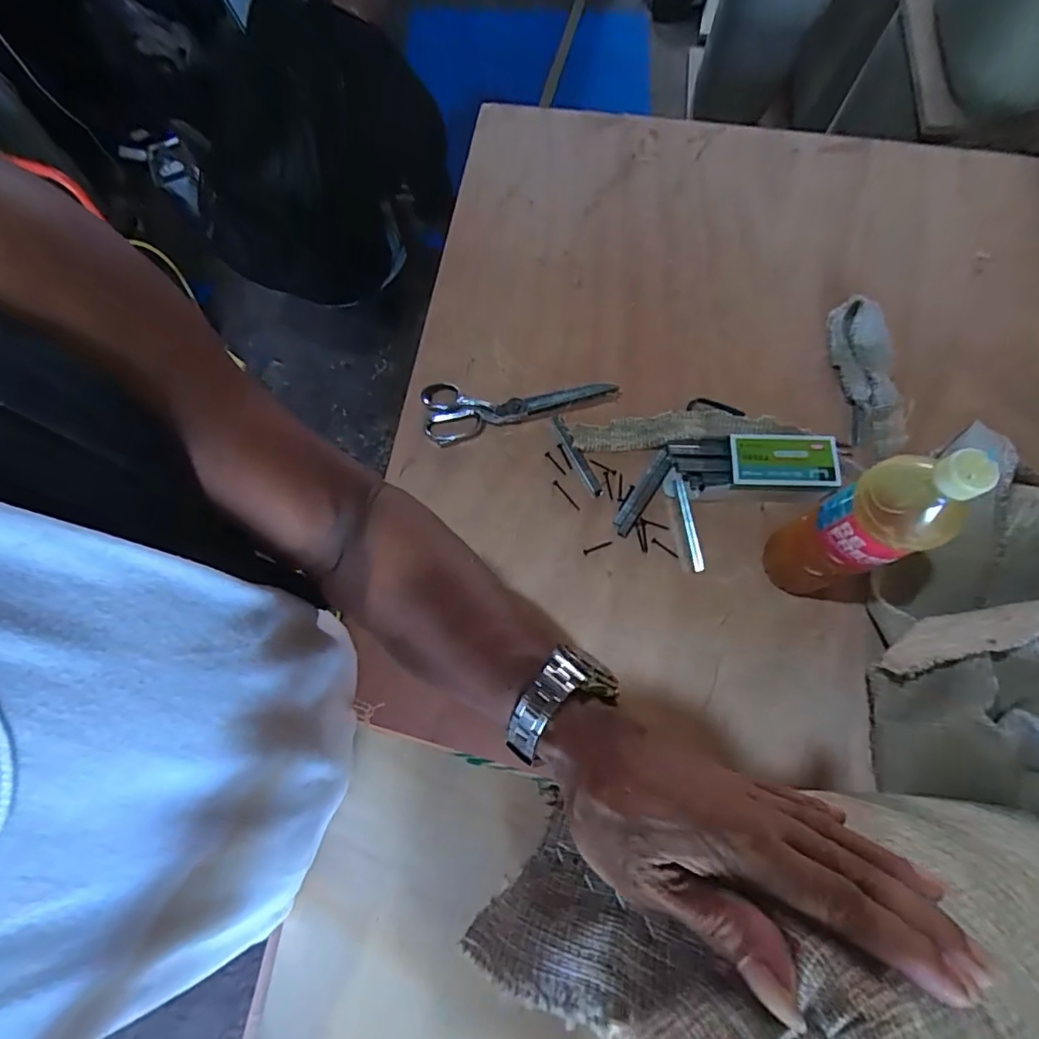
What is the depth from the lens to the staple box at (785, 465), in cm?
61.9
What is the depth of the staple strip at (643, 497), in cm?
66.4
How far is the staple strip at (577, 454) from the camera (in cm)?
68.1
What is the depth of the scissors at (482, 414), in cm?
70.1
